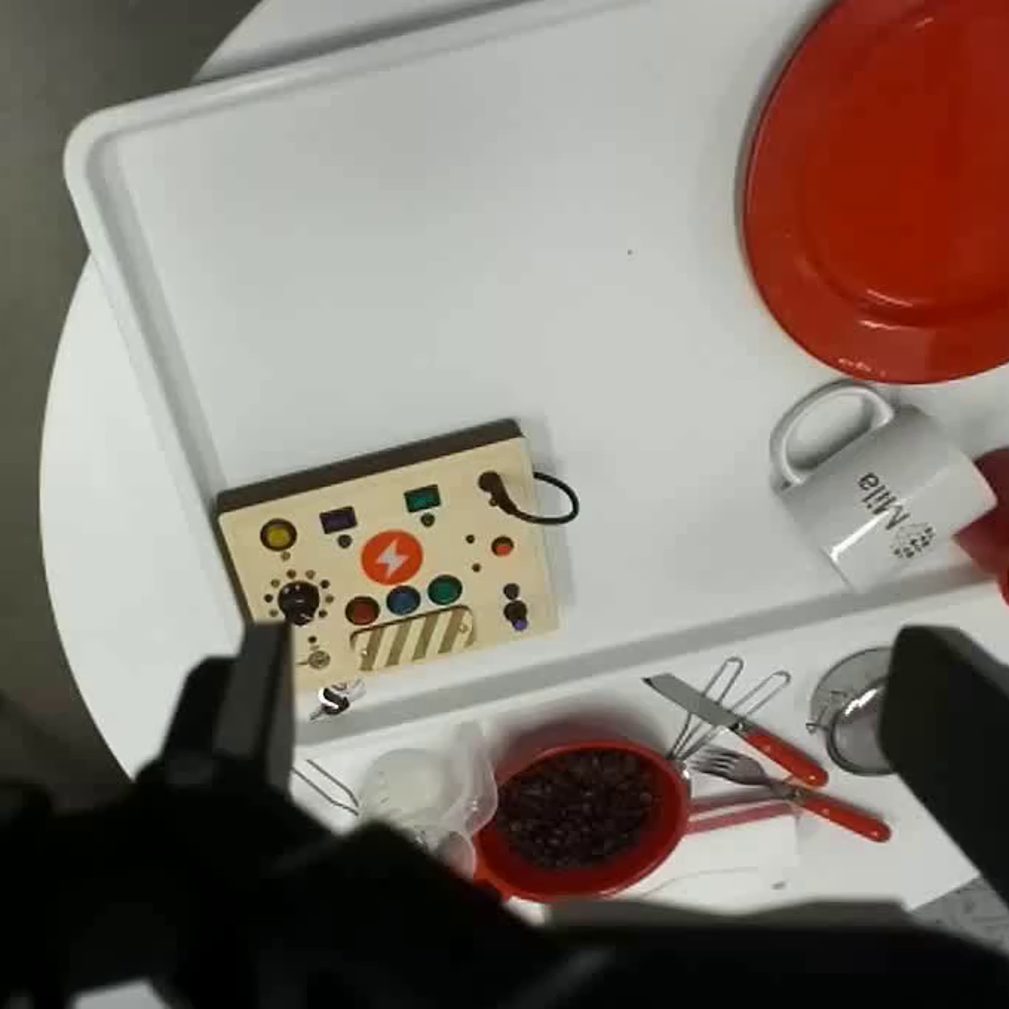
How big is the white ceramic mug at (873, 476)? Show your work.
Real span ≈ 12.0 cm
Endpoints: (811, 394), (929, 551)
Span in pixels = √((929 − 811)² + (551 − 394)²) = 196 px
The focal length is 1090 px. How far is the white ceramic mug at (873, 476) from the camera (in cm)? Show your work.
Depth = focal length × real span ÷ span in pixels = 1090 × 12.0 ÷ 196 = 66.7 cm
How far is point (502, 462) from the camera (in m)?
0.672
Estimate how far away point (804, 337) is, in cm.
65.2
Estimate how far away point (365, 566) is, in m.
0.703
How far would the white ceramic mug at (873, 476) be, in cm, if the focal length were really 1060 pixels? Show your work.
Depth = focal length × real span ÷ span in pixels = 1060 × 12.0 ÷ 196 = 64.9 cm
